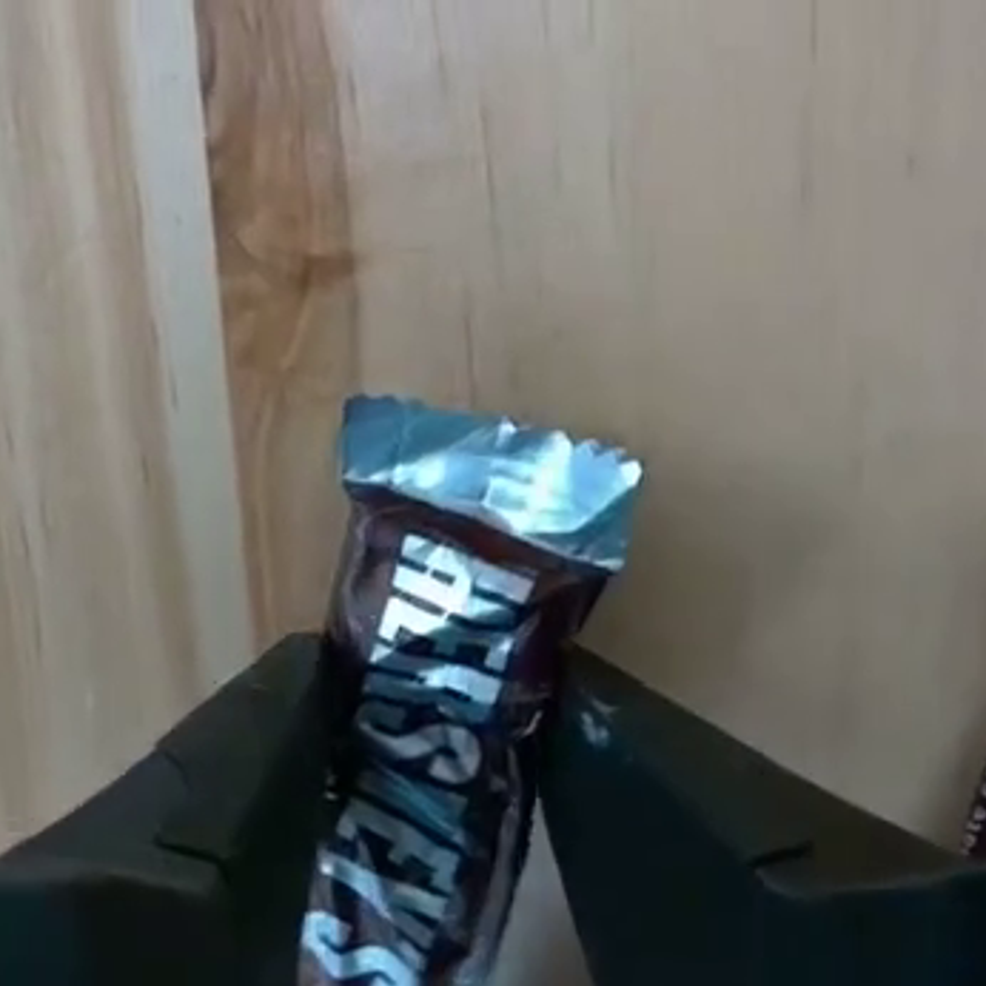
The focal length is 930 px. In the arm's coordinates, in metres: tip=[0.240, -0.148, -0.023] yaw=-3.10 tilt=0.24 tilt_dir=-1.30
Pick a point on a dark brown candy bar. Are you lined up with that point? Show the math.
Dark brown candy bar: pixel (440, 611)
Spot straight below the gripper: (444, 681)
Gap right in the picture ≈ -0.001 m
Gap up in the picture ≈ 0.014 m
Picture right, in the arm's axes = (cos(yaw), sin(yaw)) = (cos(-3.10), sin(-3.10)) = (-0.999, -0.042)
Picture up, in the arm's axes = (-sin(yaw), cos(yaw)) = (0.042, -0.999)
Move = gap right · picture right + gap up · picture up = -0.001 · (-0.999, -0.042) + 0.014 · (0.042, -0.999) = (0.002, -0.014) m
Goal = tip + move = (0.240, -0.148) + (0.002, -0.014) = (0.242, -0.162) m
Length of the move = √(0.002² + (-0.014)²) = 0.014 m
Lined up (within 0.02 m)? 0.014 < 0.02, so yes
